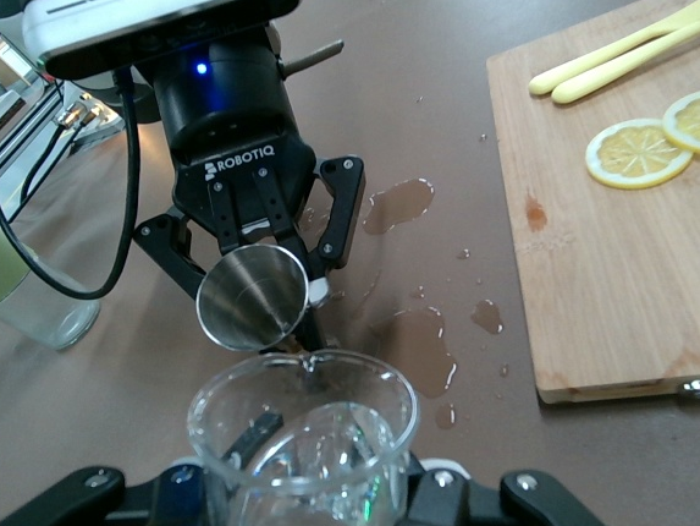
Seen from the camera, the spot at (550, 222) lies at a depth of 289 millimeters.
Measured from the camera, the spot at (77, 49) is 185 millimeters away.
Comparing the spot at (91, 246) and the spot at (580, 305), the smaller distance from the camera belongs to the spot at (580, 305).
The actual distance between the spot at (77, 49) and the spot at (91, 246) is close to 515 millimeters.
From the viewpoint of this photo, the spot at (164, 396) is 380 millimeters away.
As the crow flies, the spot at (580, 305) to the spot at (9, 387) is 563 millimeters.
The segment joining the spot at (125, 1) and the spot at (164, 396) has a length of 293 millimeters.
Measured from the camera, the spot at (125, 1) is 186 millimeters away.
